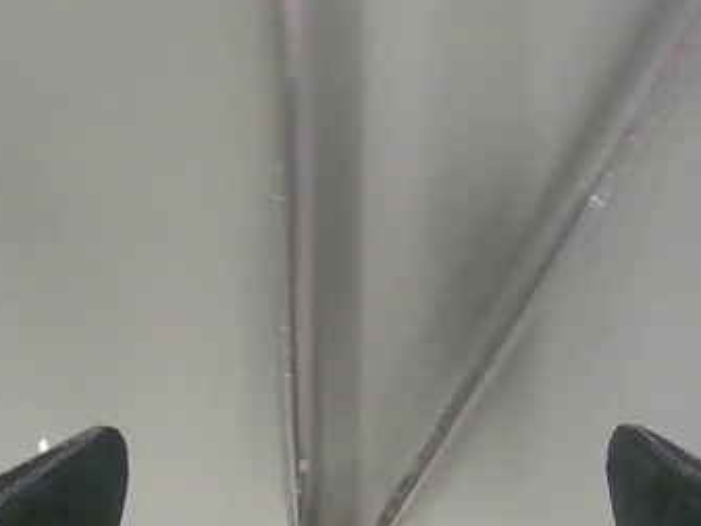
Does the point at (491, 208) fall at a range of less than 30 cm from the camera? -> Yes.
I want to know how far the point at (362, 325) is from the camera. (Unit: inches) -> 9.1 in.
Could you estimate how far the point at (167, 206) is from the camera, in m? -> 0.234 m.
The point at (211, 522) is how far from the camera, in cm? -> 24.5 cm.
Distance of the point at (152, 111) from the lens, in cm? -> 23.1 cm.
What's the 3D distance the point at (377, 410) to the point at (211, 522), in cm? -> 6.4 cm.
